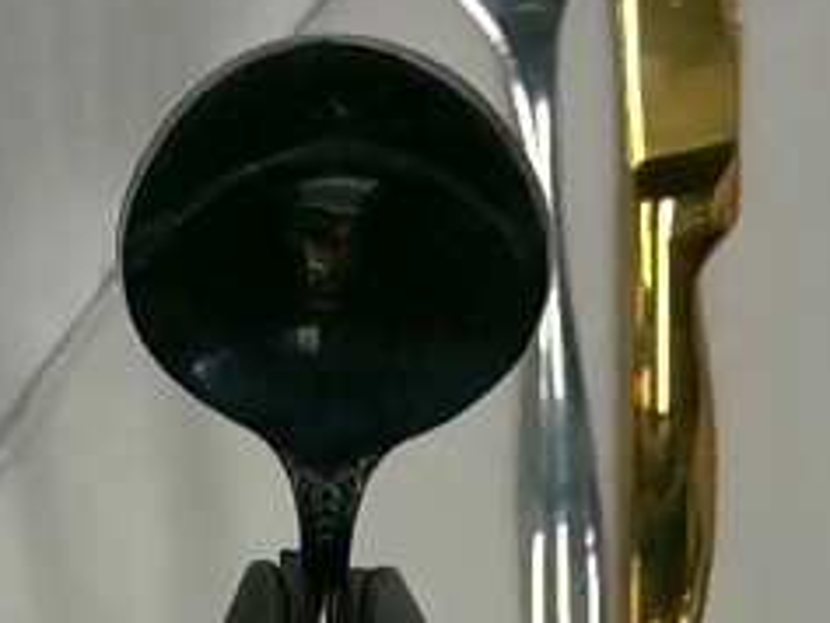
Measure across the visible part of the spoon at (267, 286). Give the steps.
Actual span ≈ 3.6 cm
Edges: (126, 197), (460, 409)
Span in pixels = √((460 − 126)² + (409 − 197)²) = 396 px
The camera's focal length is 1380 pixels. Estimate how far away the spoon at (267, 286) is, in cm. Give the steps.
Depth = focal length × actual span / span in pixels = 1380 × 3.6 / 396 = 12.5 cm
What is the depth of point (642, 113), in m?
0.210
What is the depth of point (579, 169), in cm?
21.3
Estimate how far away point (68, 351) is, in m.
0.207
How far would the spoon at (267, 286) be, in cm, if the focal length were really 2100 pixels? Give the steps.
Depth = focal length × actual span / span in pixels = 2100 × 3.6 / 396 = 19.1 cm
